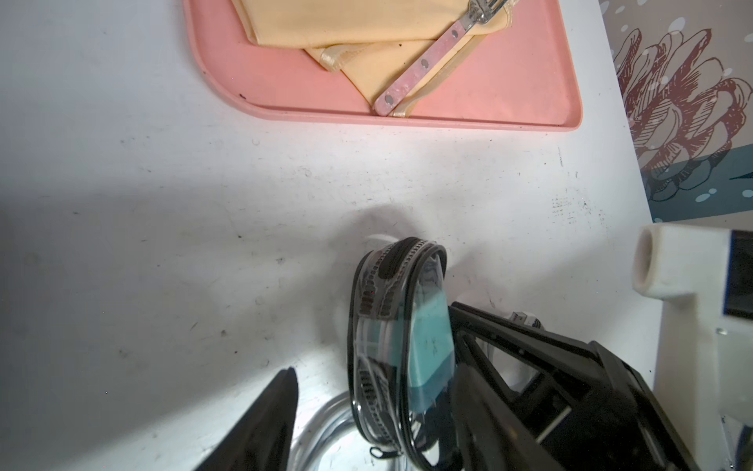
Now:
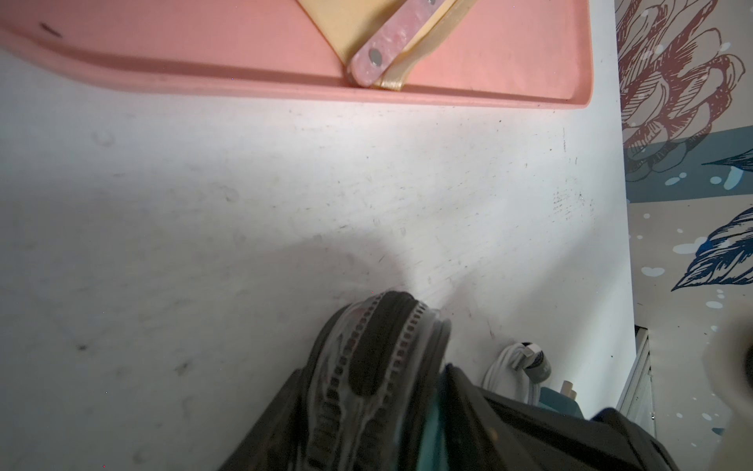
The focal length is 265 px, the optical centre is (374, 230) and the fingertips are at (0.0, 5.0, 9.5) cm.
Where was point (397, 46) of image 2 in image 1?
[403, 93]
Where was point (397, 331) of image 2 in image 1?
[407, 251]
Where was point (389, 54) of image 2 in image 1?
[397, 97]
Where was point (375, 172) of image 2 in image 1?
[391, 168]
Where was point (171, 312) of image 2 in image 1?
[277, 229]
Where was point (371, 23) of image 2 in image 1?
[387, 82]
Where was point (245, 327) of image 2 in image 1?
[312, 246]
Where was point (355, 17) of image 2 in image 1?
[378, 79]
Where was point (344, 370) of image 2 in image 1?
[376, 271]
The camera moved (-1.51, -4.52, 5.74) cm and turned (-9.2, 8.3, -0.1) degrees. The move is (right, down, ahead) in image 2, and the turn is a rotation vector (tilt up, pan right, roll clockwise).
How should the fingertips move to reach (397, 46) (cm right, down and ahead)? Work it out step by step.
Same point in image 1: (403, 93)
Lens distortion: small
Without the rotation = (403, 93) rotated by (9.2, -8.3, 0.1) degrees = (366, 35)
Disparity in x = 366 - 397 = -31 px
Pixels from centre = 366 - 374 = -8 px
Depth = (focal length * move right - pixels from centre * move ahead) / disparity = (265 * (-1.51) - (-8) * 5.74) / (-31) = (-400.15 - (-45.92)) / (-31) = -354.23 / (-31) = 11.4 cm
Right of the camera: about 1.0 cm
Down from the camera: about -7.4 cm
Offset = (right, down, depth) - fingertips = (1.0, -7.4, 11.4) - (0.0, 5.0, 9.5) = (1.0, -12.4, 1.9) cm
If I closed now, would that point be between the fingertips? no
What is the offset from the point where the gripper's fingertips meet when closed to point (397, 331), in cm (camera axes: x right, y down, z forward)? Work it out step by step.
Same point in image 1: (407, 251)
Lens distortion: small
Without the rotation = (407, 251) rotated by (9.2, -8.3, 0.1) degrees = (368, 208)
Disparity in y = 208 - 331 = -123 px
Pixels from centre = 208 - 230 = -22 px
Depth = (focal length * move down - pixels from centre * move ahead) / disparity = (265 * (-4.52) - (-22) * 5.74) / (-123) = (-1197.8 - (-126.28)) / (-123) = -1071.52 / (-123) = 8.7 cm
Right of the camera: about 0.8 cm
Down from the camera: about 3.1 cm
Offset = (right, down, depth) - fingertips = (0.8, 3.1, 8.7) - (0.0, 5.0, 9.5) = (0.8, -1.9, -0.8) cm
If I closed now, would that point be between the fingertips? no
